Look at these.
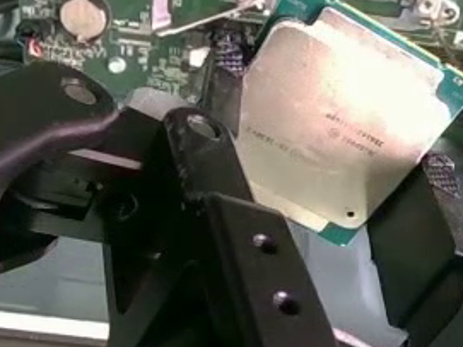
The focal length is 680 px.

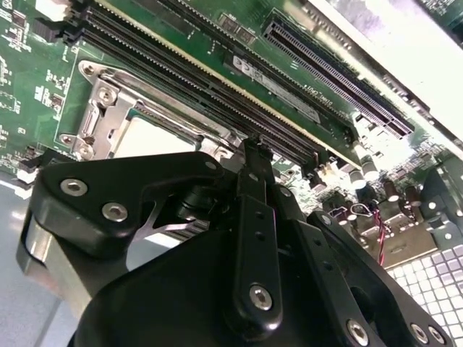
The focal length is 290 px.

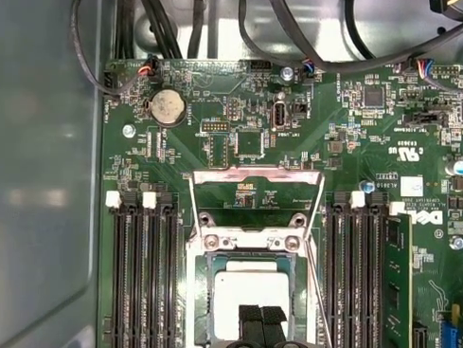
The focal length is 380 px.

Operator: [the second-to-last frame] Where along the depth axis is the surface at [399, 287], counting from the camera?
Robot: 9.0 centimeters.
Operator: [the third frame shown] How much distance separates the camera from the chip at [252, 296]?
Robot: 21.1 centimeters.
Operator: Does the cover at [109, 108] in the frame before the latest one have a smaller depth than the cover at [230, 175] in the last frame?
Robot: Yes.
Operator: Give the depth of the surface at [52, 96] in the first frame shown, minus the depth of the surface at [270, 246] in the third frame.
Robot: -11.3 centimeters.
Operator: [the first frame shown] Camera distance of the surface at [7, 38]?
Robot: 33.9 centimeters.
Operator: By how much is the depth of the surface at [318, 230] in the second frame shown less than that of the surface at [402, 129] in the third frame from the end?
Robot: 4.3 centimeters.
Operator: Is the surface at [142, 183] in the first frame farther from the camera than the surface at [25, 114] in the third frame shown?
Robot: No.
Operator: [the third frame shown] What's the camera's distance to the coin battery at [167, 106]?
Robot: 21.9 centimeters.
